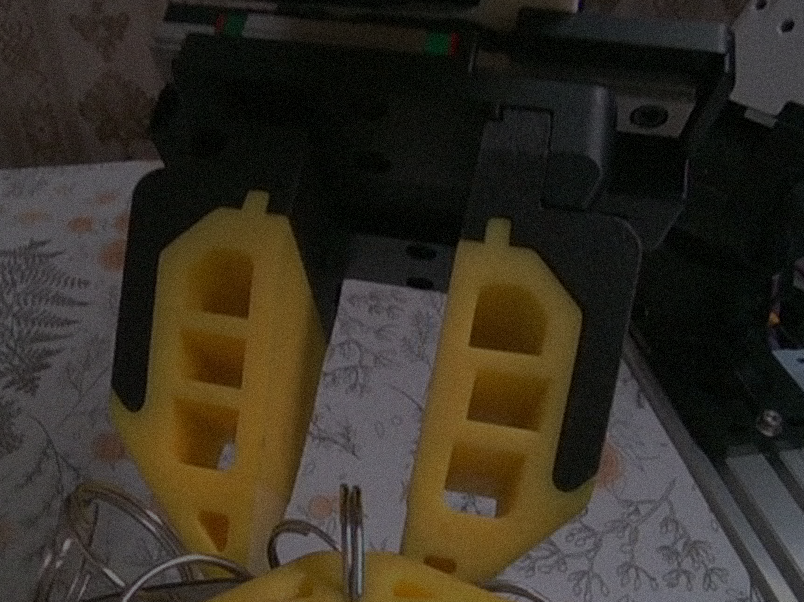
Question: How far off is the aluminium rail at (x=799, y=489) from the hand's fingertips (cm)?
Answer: 36.0cm

